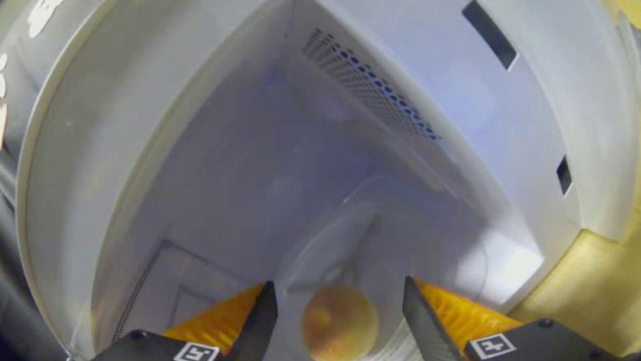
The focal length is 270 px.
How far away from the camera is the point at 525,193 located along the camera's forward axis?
7.9 centimetres

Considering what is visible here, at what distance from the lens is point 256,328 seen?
10.2cm

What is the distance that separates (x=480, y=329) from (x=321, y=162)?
22.0cm

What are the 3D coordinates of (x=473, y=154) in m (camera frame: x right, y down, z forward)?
(0.047, -0.009, 0.071)

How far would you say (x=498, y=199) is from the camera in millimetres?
89

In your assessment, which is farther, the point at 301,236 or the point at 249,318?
the point at 301,236

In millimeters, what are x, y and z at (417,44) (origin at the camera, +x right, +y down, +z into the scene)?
(23, -37, 51)

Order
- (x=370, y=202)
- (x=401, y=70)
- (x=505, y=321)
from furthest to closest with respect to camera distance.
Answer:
(x=370, y=202), (x=505, y=321), (x=401, y=70)

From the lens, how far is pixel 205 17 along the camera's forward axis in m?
0.040

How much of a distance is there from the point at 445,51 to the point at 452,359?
109 millimetres

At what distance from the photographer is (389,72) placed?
0.060 meters

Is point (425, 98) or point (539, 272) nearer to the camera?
point (425, 98)

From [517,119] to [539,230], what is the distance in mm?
73

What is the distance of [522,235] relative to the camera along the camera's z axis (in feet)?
0.331

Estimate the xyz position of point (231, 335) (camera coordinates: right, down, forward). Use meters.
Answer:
(-0.038, 0.073, 0.087)

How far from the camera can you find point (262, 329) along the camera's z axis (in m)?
0.111

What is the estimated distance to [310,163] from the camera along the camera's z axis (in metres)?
0.264

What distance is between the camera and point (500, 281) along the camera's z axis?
4.64 inches

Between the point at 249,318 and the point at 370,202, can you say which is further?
the point at 370,202

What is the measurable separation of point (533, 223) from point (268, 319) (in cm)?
14.6

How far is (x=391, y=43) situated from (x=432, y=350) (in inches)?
4.97

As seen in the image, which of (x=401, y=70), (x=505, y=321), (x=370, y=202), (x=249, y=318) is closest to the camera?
(x=401, y=70)

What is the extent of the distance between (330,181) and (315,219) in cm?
5.3
